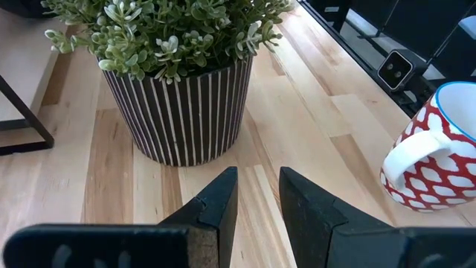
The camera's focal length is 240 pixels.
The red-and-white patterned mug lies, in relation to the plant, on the right side of it in the image.
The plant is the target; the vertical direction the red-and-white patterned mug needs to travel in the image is up.
